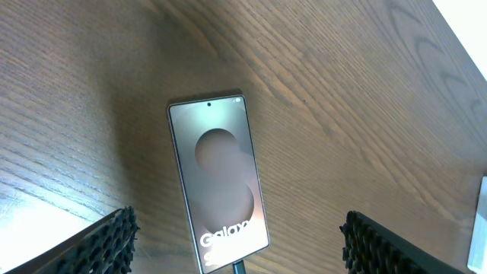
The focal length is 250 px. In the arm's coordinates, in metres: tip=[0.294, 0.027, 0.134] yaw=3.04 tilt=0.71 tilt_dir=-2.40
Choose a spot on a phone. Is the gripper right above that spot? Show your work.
Phone: at (210, 129)
Going straight down, the gripper lands at: (163, 181)
Offset right in the image ≈ 0.038 m
Offset up in the image ≈ 0.048 m
Image right, in the arm's axes = (cos(yaw), sin(yaw)) = (cos(3.04), sin(3.04)) = (-0.995, 0.101)
Image up, in the arm's axes = (-sin(yaw), cos(yaw)) = (-0.101, -0.995)
Move = offset right * image right + offset up * image up = 0.038 * (-0.995, 0.101) + 0.048 * (-0.101, -0.995) = (-0.043, -0.044) m
New position = tip + move = (0.294, 0.027) + (-0.043, -0.044) = (0.251, -0.017) m
Distance to move = sqrt((-0.043)^2 + (-0.044)^2) = 0.062 m
Lined up (within 0.02 m)? 0.062 >= 0.02, so no
